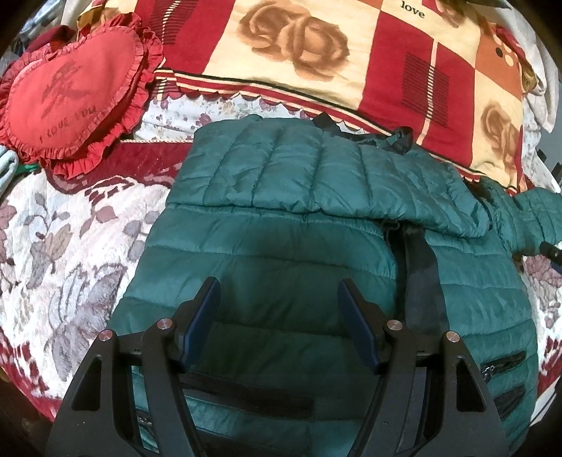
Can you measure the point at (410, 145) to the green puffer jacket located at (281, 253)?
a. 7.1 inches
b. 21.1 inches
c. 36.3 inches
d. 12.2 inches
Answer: d
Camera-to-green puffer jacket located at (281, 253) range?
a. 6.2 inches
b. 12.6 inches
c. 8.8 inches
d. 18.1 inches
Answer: a
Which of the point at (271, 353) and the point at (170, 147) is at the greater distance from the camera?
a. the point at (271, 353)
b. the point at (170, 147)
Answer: b
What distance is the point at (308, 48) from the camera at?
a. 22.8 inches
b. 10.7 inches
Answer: b
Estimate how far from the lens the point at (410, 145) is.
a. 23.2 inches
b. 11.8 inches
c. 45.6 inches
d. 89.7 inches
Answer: b
